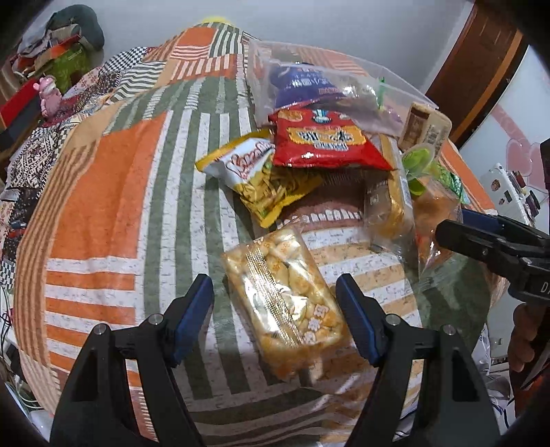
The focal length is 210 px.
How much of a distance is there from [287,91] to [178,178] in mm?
135

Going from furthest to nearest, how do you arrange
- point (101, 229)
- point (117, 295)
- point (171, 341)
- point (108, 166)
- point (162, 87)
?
point (162, 87), point (108, 166), point (101, 229), point (117, 295), point (171, 341)

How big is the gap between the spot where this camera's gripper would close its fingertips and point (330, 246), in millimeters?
42

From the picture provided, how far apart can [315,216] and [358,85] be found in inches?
6.23

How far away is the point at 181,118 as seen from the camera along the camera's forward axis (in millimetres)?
209

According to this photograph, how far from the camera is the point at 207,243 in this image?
0.14 meters

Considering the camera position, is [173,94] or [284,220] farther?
[173,94]

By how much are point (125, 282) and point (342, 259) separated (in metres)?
0.15

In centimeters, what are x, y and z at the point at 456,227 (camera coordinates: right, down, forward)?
(11.0, 0.3, 9.4)

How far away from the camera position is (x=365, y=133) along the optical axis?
0.23m

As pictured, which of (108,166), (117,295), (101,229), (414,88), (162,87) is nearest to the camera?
(117,295)

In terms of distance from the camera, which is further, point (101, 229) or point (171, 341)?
point (101, 229)

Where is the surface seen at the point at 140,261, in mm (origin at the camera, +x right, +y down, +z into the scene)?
(-97, 27, 127)

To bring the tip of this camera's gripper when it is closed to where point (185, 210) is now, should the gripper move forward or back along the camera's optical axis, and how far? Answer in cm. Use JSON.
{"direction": "forward", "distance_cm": 2.5}

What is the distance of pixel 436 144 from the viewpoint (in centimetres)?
20.5

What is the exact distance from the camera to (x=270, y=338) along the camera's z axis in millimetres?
93

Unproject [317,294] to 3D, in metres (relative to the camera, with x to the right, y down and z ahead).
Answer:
(0.021, 0.036, 0.103)

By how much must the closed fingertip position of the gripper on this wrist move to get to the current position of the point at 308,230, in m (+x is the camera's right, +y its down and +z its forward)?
(0.023, -0.030, 0.014)

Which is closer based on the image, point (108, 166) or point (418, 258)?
point (418, 258)

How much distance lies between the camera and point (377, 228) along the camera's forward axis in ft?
0.43

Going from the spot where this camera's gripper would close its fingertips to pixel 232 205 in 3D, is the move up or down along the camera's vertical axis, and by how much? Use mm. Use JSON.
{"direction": "up", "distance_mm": 49}

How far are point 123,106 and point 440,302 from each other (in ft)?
1.52

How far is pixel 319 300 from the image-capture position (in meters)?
0.10

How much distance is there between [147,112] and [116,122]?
2.31 inches

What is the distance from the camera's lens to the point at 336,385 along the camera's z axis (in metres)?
0.10

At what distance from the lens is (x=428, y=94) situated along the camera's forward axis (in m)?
1.45

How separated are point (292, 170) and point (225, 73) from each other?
1.077 feet
